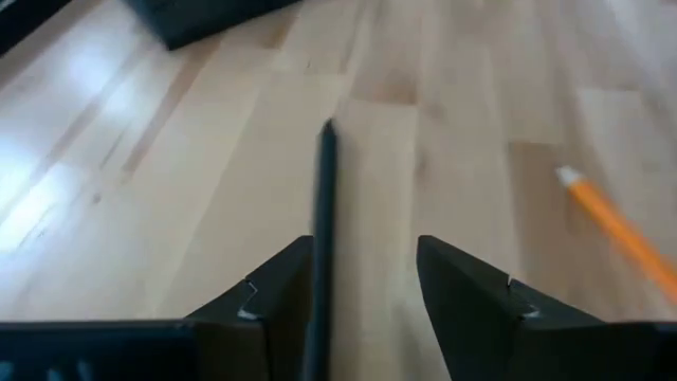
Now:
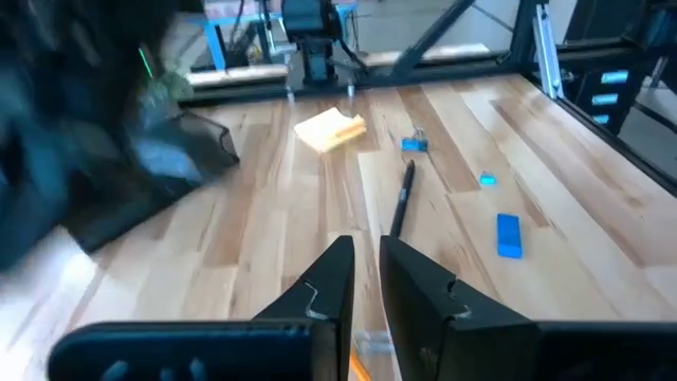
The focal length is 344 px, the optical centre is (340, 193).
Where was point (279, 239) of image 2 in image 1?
[484, 81]
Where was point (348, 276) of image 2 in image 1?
on the gripper
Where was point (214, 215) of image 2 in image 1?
[360, 28]
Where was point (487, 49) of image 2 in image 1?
out of view
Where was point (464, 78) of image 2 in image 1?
out of view
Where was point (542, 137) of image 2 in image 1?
out of view
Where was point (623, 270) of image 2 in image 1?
out of view
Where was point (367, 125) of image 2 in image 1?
out of view
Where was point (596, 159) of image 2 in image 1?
out of view
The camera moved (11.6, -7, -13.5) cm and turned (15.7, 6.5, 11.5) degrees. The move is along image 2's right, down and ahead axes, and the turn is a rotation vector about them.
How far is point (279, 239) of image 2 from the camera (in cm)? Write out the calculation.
Same point in image 1: (484, 81)
Lens distortion: small
With the camera's turn undone = (484, 81) rotated by (-15.7, -6.5, -11.5) degrees = (420, 161)
Shift in x = 420 - 279 = 141 px
Pixels from centre = 420 - 340 = 80 px
Depth = (focal length * move right - pixels from centre * move ahead) / shift = (344 * 11.6 - 80 * (-13.5)) / 141 = (3990.4 - (-1080)) / 141 = 5070.4 / 141 = 36.0 cm
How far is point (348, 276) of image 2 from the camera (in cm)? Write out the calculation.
Same point in image 1: it moves with the camera, so can't triangulate
Depth by eye ~ 7.6 cm
